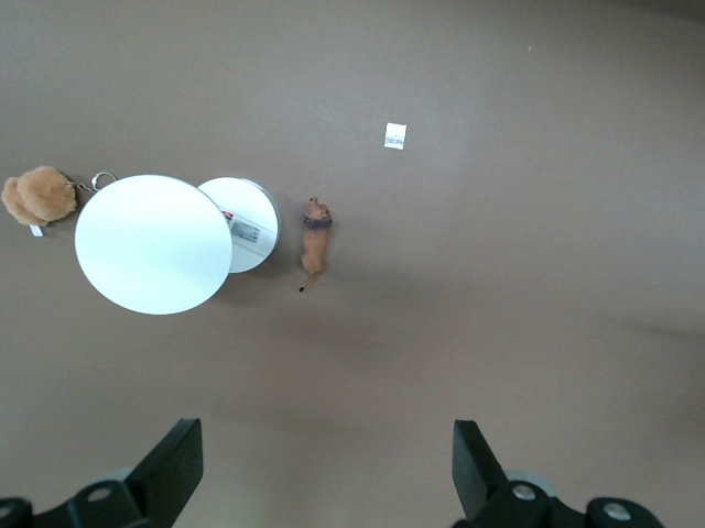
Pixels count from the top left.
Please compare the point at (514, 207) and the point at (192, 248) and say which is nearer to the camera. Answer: the point at (192, 248)
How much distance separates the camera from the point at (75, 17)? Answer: roughly 49.8 cm
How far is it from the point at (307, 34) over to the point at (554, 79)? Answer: roughly 31.0 cm
